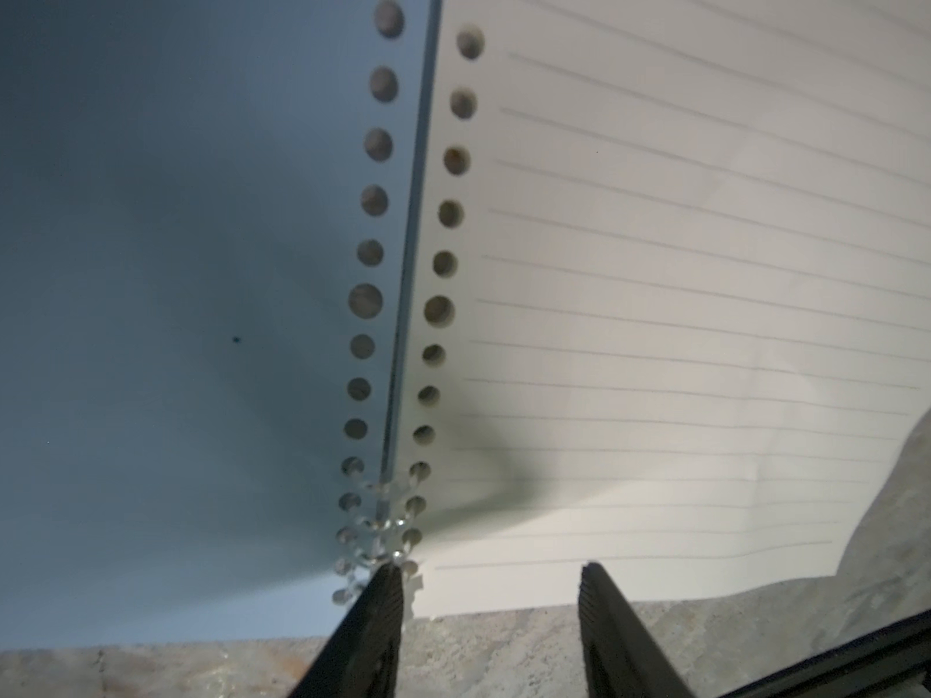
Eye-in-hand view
Operator: The lined page, left or right of the fingertips, and how much in centimetres? Roughly is fine.
Robot: 6 cm right
Operator: gripper pushed 6 cm where it points... still short of the lined page?
Robot: No
Operator: In the wrist-mounted camera's picture, how far above or below the tool's aim does the lined page appear in centimetres? Roughly is fine.
Robot: 8 cm up
